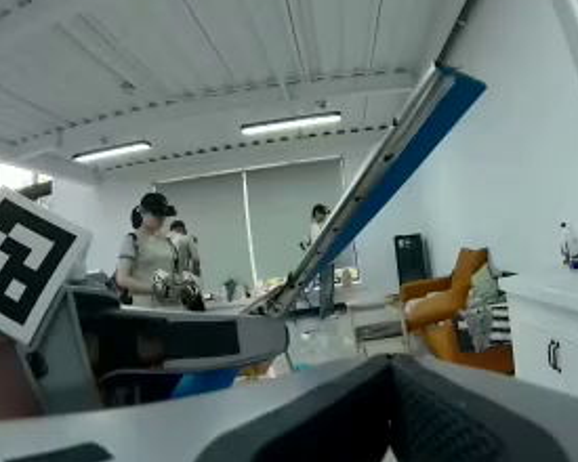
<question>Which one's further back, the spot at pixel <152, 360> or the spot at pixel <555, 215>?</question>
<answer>spot at pixel <555, 215></answer>
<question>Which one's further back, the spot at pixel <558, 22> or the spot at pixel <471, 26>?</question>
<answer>spot at pixel <471, 26></answer>
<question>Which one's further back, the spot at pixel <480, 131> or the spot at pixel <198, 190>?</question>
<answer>spot at pixel <198, 190></answer>
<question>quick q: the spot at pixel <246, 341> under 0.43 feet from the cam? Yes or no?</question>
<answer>no</answer>
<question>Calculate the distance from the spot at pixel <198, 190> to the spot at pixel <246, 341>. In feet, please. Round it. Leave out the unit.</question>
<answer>18</answer>
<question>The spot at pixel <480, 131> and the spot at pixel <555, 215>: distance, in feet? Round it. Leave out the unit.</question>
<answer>4</answer>
